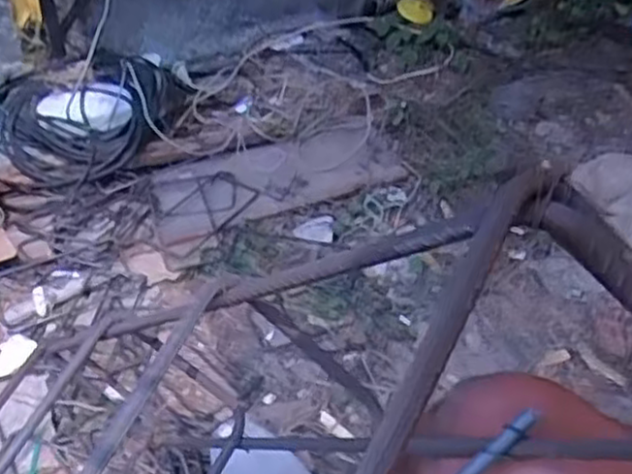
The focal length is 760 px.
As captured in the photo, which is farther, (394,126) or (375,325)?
(394,126)

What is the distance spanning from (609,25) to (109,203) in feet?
3.307

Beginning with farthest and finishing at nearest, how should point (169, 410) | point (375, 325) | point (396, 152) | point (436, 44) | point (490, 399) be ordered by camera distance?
point (436, 44)
point (396, 152)
point (375, 325)
point (169, 410)
point (490, 399)

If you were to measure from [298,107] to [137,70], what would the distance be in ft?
0.953

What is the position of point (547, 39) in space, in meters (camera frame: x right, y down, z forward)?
(0.436, -0.376, 1.511)

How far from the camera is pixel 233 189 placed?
121.6 centimetres

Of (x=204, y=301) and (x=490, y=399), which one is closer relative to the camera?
(x=490, y=399)

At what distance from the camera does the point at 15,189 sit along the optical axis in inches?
47.73

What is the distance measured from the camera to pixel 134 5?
4.625 ft

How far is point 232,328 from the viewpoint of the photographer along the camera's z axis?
1.036 m

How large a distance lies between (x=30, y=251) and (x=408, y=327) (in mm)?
559

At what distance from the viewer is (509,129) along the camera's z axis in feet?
4.311

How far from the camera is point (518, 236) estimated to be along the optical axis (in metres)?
1.099

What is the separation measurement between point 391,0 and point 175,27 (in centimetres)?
42.2

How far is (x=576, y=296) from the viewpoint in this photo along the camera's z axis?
1.080 meters

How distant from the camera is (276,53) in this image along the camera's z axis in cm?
151.1

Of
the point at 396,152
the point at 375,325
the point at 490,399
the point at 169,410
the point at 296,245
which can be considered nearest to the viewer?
the point at 490,399

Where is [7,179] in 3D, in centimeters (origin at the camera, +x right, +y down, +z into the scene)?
(-50.8, -9.5, 121.2)

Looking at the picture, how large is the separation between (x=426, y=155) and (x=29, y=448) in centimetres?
75.3

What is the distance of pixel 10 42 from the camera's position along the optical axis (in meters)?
1.343

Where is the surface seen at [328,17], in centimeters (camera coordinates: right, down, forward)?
(2.3, -44.2, 155.5)

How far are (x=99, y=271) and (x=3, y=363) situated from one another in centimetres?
20.9

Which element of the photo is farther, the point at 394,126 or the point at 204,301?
the point at 394,126
